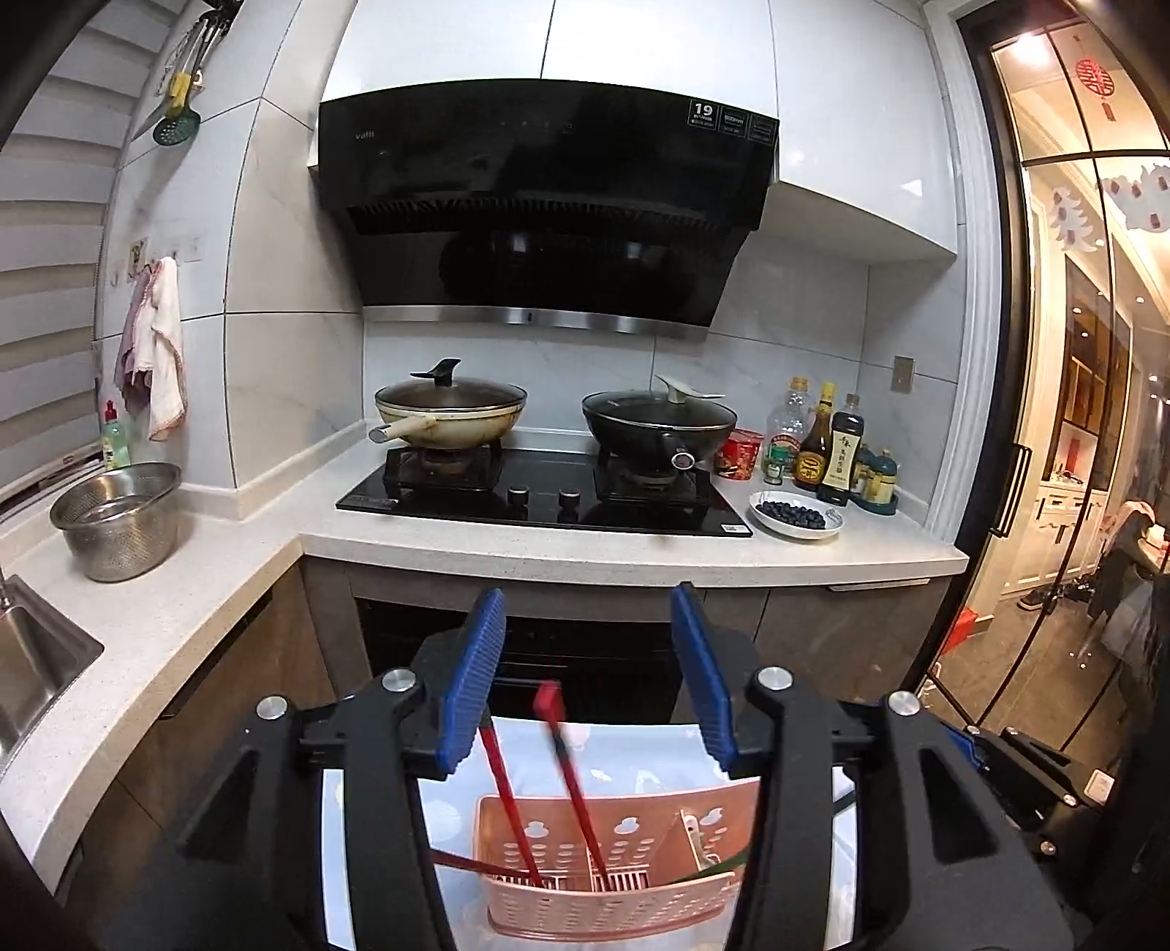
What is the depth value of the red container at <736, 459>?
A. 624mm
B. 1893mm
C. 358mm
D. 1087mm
D. 1087mm
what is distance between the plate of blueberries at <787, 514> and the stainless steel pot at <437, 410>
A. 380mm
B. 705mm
B. 705mm
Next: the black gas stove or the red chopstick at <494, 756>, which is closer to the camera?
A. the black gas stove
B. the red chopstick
B. the red chopstick
